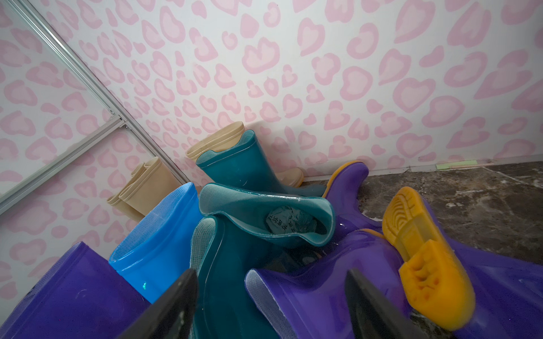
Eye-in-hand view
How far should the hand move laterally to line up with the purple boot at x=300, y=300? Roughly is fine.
3 cm right.
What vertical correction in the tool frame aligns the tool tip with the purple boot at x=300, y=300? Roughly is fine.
12 cm down.
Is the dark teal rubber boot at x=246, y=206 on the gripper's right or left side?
Left.
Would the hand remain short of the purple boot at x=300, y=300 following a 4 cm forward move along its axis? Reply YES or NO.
YES.
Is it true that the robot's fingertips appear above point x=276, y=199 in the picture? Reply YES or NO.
NO.
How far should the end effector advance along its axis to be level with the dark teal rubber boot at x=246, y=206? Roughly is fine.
Around 13 cm.
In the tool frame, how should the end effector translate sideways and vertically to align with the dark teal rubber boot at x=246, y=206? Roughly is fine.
3 cm left, 6 cm down.
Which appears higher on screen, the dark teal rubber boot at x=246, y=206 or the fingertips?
The dark teal rubber boot at x=246, y=206.
